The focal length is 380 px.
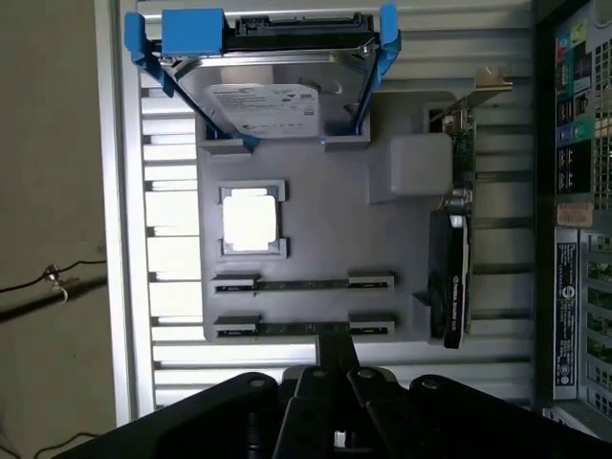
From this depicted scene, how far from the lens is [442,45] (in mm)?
309

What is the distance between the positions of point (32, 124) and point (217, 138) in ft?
3.973

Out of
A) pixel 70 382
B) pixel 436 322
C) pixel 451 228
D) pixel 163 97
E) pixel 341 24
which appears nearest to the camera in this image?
pixel 341 24

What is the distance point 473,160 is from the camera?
9.17 inches

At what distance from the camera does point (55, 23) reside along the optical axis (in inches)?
45.34

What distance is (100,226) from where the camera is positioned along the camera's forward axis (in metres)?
1.163

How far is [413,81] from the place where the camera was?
31.2 cm

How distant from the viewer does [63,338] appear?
3.872ft

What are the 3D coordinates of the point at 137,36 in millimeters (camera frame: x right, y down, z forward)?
(-69, -81, 154)

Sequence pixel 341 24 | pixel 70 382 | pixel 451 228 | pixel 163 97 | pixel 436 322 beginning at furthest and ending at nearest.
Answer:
1. pixel 70 382
2. pixel 163 97
3. pixel 436 322
4. pixel 451 228
5. pixel 341 24

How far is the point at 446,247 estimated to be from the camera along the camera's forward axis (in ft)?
0.807

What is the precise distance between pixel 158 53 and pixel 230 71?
1.27 inches

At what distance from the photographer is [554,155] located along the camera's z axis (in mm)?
297

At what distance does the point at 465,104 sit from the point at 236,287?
205mm

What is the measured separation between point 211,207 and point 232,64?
16.3cm

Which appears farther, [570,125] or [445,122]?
[570,125]

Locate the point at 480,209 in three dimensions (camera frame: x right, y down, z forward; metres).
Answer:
(0.147, -0.020, 0.315)

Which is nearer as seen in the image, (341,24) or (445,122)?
(341,24)

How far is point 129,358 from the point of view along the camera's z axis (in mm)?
332

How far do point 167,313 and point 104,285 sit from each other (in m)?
0.340

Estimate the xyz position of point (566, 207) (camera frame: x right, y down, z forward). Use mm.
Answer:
(200, -20, 286)

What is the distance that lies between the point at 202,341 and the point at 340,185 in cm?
18.1

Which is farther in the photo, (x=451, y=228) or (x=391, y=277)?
(x=391, y=277)
